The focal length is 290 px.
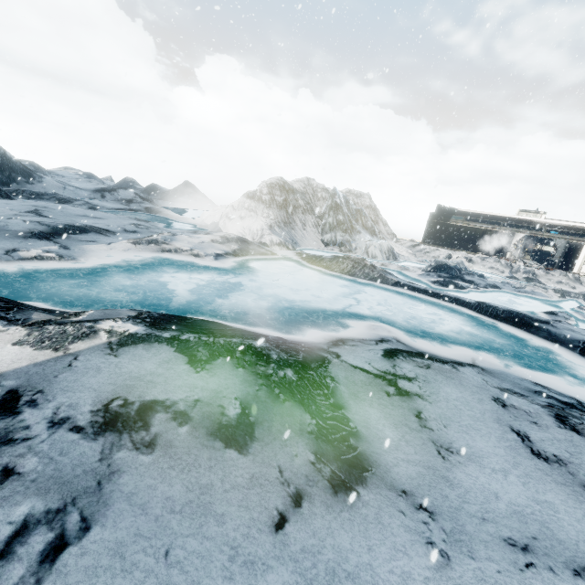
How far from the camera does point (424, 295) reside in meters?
13.8

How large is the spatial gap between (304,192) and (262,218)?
8.58 meters

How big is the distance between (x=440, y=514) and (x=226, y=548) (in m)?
2.33

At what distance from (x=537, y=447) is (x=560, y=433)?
0.66m

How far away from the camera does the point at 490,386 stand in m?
5.94

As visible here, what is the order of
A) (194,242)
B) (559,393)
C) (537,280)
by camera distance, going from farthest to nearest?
(537,280) → (194,242) → (559,393)

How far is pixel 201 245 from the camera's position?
15.6 metres

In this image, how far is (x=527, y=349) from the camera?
970 centimetres

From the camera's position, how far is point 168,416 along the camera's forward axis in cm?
338

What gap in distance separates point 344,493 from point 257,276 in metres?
10.7

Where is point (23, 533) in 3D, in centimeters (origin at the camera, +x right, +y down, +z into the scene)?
(-200, 179, 218)

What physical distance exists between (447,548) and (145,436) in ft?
10.6

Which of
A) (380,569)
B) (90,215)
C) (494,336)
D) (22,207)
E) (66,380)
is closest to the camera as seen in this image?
(380,569)

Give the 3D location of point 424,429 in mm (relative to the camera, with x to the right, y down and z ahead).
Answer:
(2081, 2153, 4609)

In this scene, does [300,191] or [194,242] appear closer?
[194,242]

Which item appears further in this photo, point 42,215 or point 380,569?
point 42,215

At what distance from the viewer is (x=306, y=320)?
911 cm

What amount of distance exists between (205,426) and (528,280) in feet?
96.0

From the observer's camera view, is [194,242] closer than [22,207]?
Yes

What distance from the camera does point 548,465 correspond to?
13.5 feet

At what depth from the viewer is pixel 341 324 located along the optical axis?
352 inches

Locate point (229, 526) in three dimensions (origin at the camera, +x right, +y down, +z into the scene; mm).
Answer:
(-551, 2054, 2572)

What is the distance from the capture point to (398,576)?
252 centimetres
